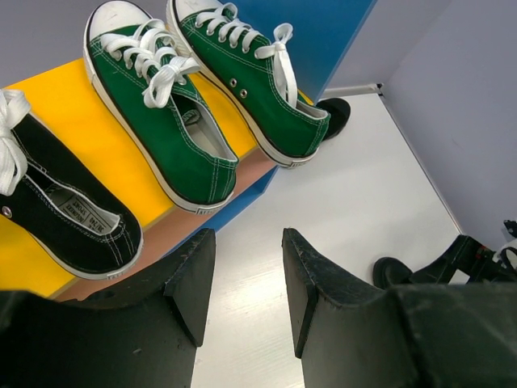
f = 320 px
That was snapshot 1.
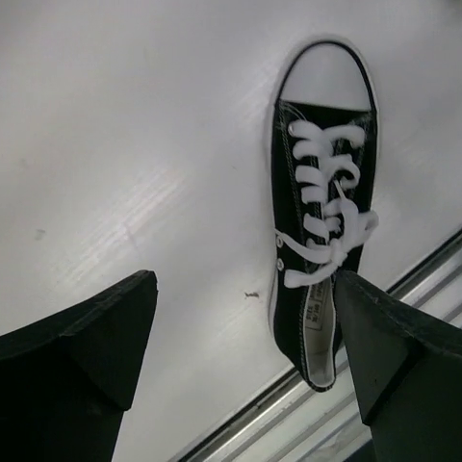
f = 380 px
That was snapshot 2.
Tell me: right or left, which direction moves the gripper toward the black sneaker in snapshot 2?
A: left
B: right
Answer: B
